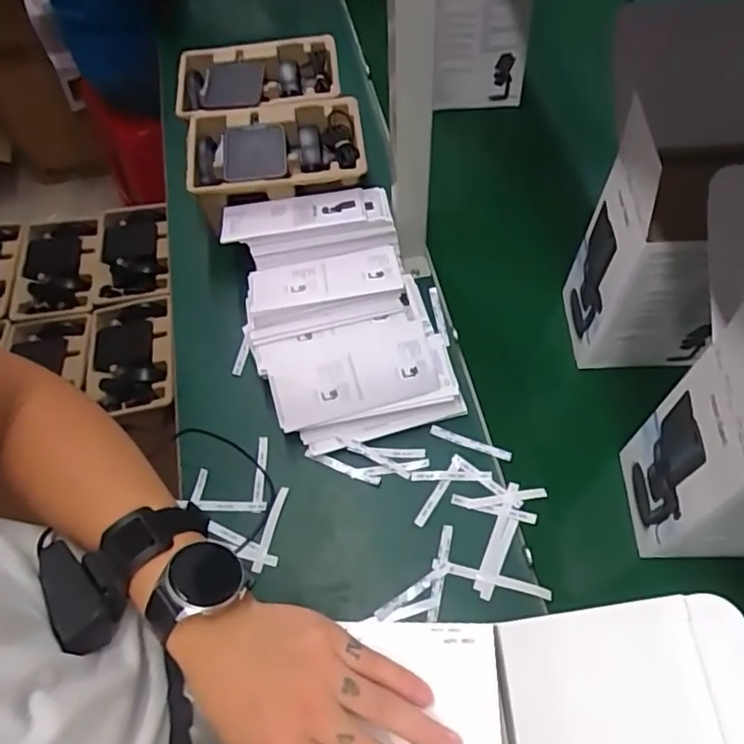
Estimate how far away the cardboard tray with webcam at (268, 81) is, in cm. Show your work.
Edges: (176, 86), (338, 66)
Actual span ≈ 23.4 cm
Apparent span = √((338 − 176)² + (86 − 66)²) = 163 px
Focal length ≈ 600 px
Depth = focal length × actual span ÷ apparent span = 600 × 23.4 ÷ 163 = 86.1 cm
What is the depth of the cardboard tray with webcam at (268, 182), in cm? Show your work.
Edges: (185, 179), (365, 148)
Actual span ≈ 24.0 cm
Apparent span = √((365 − 185)² + (179 − 148)²) = 183 px
Depth = focal length × actual span ÷ apparent span = 600 × 24.0 ÷ 183 = 78.7 cm
